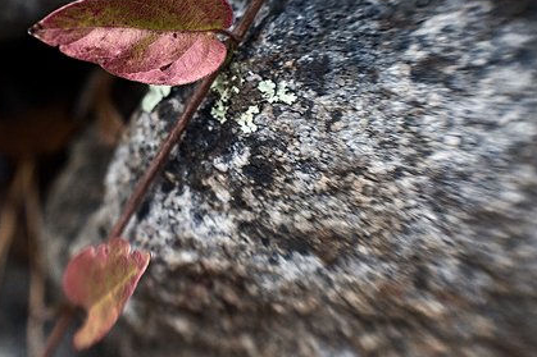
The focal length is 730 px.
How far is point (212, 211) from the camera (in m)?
0.15
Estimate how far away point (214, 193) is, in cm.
14.5
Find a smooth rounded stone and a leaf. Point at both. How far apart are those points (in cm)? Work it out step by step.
Smooth rounded stone: at (422, 172), depth ≈ 13.8 cm
Leaf: at (145, 32), depth ≈ 12.9 cm
Offset in the image plane ≈ 5.7 cm
Depth offset = 13.8 - 12.9 = 0.9 cm
Straight-line distance = √(offset in the image plane² + depth offset²) = √(5.7² + 0.9²) = 5.8 cm
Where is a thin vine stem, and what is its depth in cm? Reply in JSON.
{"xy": [177, 128], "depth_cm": 13.9}
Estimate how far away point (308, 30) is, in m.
0.14
